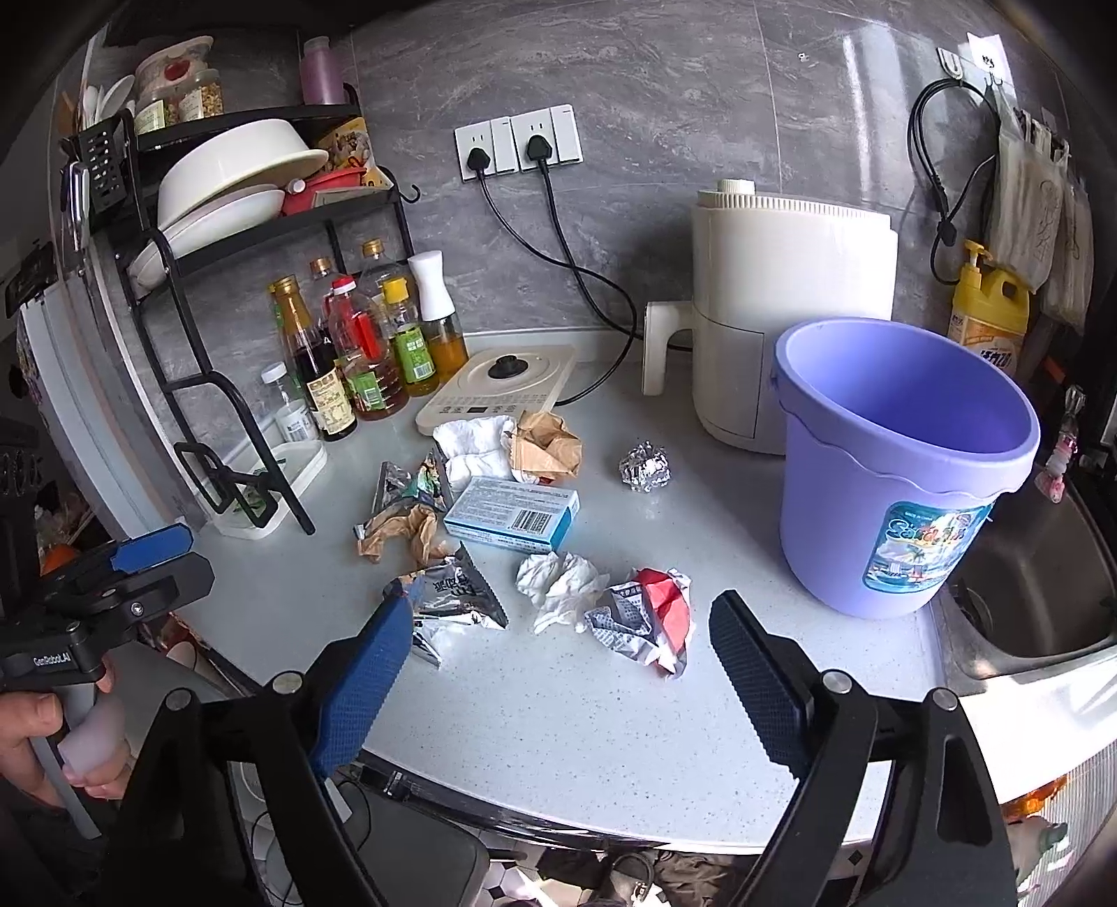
<question>Compute the position of the white tissue relative to the camera in centimetres. Axis convention: x right, y down, z forward.</question>
<answer>[0.1, 7.7, 30.7]</answer>
<question>What translation vector, in centimetres, points from the camera to the foil ball? Axes: x right, y down, z forward.</question>
<answer>[7.7, -1.0, 37.2]</answer>
<question>in camera coordinates (x right, y down, z forward), what is the position of the red-and-silver wrapper? use centimetres.</question>
<answer>[5.4, 8.2, 24.5]</answer>
